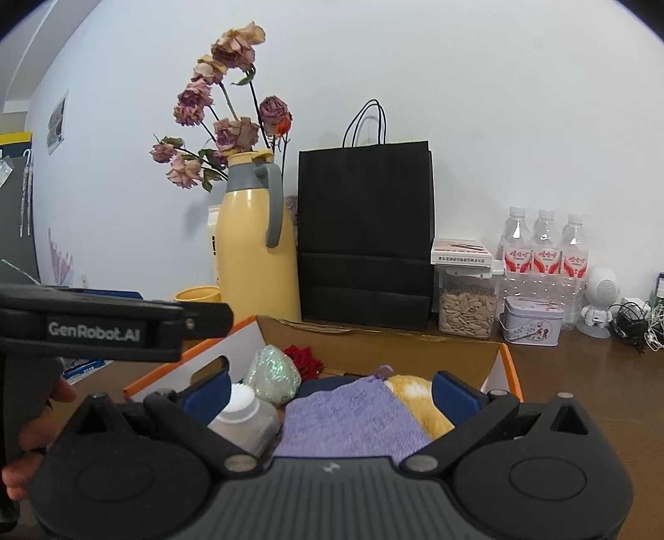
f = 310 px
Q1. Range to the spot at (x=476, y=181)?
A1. Its depth is about 53.0cm.

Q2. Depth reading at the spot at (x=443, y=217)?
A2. Around 57.7cm.

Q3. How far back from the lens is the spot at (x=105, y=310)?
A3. About 7.9cm from the camera.

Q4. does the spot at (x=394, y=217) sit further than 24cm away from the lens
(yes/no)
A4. yes

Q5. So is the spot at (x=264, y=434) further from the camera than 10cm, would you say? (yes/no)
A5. yes

